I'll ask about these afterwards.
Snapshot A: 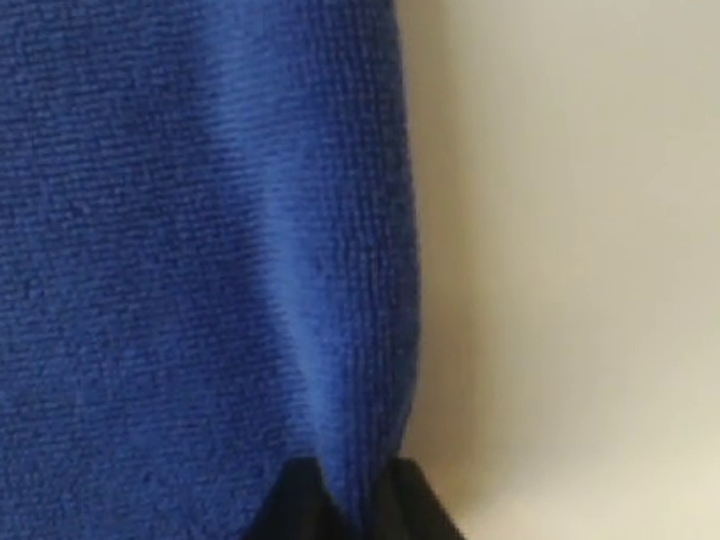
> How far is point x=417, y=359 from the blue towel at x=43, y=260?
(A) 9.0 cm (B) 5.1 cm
(B) 5.1 cm
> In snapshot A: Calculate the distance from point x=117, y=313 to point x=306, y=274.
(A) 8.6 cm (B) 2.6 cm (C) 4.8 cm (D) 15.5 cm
(B) 2.6 cm
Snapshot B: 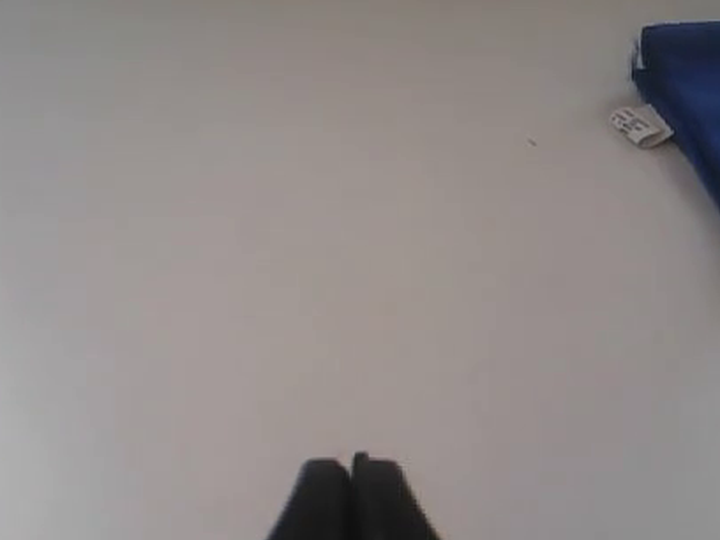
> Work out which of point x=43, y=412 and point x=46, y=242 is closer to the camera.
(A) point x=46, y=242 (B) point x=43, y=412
(B) point x=43, y=412
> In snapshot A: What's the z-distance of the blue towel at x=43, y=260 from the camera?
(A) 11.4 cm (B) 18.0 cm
(A) 11.4 cm
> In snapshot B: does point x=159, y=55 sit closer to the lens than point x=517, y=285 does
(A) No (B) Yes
(A) No
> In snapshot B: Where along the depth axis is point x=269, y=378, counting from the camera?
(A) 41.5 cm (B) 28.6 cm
(B) 28.6 cm
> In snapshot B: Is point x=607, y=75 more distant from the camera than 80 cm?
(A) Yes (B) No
(B) No
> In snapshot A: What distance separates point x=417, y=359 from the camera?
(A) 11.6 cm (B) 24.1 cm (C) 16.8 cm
(A) 11.6 cm
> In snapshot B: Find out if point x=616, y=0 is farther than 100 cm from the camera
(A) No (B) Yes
(A) No
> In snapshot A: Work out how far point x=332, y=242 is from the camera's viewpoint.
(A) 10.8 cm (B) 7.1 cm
(A) 10.8 cm
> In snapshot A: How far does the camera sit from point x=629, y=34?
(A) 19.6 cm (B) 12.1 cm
(B) 12.1 cm
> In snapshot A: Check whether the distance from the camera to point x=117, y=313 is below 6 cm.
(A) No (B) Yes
(A) No
